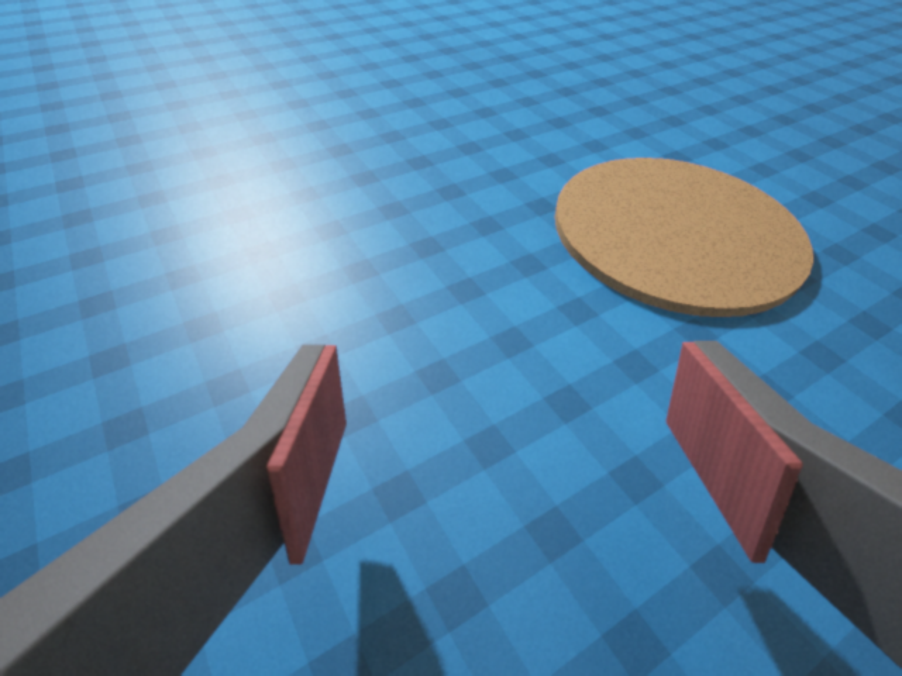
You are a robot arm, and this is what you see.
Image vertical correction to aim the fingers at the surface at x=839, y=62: up
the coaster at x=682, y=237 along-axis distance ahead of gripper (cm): 8.7
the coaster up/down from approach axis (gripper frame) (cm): 0.6 up
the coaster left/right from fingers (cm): 6.9 to the right
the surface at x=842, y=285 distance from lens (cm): 17.1
